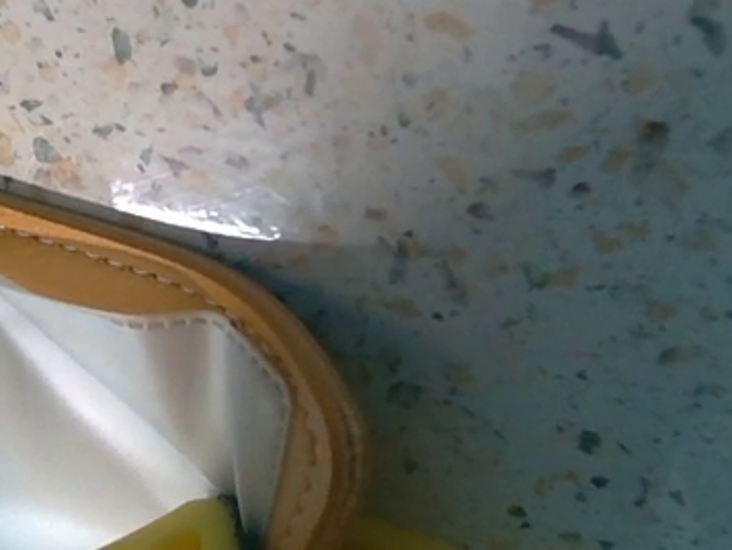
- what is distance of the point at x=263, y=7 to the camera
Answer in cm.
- 6.9 centimetres.
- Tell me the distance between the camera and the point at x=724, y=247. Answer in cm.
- 6.9 centimetres.
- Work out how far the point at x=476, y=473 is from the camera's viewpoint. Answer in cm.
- 8.5 centimetres.
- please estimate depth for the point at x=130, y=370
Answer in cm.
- 8.4 centimetres.
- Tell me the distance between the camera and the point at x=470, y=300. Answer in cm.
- 7.7 centimetres.
